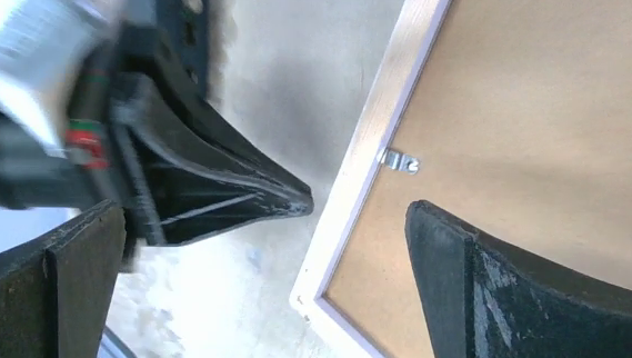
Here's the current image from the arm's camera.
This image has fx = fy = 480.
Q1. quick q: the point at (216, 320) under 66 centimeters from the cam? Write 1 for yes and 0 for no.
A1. 1

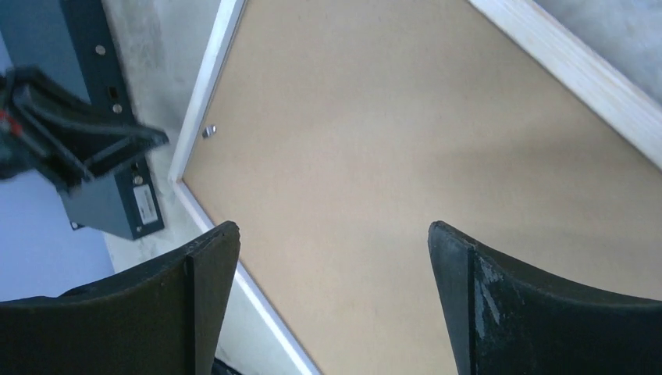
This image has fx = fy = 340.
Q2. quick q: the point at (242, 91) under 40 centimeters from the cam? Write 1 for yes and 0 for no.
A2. 1

